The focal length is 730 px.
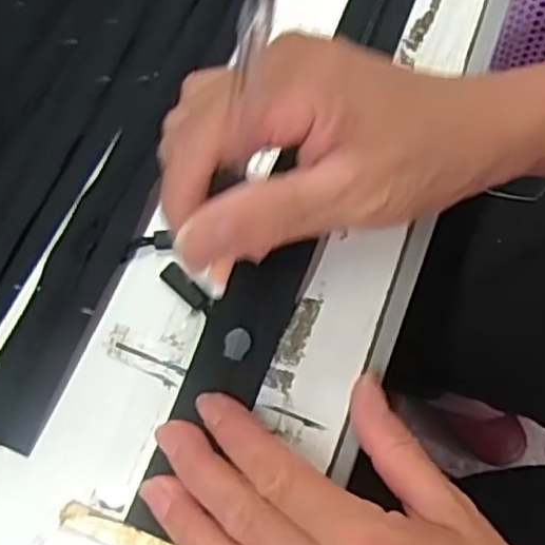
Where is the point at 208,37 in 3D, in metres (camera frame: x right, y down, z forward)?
(-0.030, -0.112, 0.356)

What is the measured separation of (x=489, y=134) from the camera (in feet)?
0.835

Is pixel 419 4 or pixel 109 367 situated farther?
pixel 419 4

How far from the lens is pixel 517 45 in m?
1.034

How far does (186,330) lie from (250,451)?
0.063 metres

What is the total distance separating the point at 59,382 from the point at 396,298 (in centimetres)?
14.7

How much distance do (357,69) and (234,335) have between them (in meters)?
0.117

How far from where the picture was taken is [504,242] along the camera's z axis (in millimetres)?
411

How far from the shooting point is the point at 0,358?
0.311m

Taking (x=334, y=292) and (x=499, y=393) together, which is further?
(x=499, y=393)

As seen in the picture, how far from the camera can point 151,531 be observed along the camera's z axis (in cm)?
28.5

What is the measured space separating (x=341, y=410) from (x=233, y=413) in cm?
4.5

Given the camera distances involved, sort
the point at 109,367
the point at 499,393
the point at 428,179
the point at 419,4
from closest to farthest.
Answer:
the point at 428,179 < the point at 109,367 < the point at 419,4 < the point at 499,393

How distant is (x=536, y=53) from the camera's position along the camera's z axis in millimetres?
1046

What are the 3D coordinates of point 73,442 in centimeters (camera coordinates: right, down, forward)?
(-8.1, 7.0, 29.9)

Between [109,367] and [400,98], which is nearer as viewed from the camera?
[400,98]

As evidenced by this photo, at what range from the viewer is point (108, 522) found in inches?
11.28

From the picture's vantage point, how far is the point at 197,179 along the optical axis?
0.763 ft

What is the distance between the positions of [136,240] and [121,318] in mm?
35

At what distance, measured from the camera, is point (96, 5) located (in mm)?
353

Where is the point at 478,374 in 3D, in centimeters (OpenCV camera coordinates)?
(12.8, 6.4, 45.3)

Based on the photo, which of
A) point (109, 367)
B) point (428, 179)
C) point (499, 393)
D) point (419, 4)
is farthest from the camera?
point (499, 393)

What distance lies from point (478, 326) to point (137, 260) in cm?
21.2
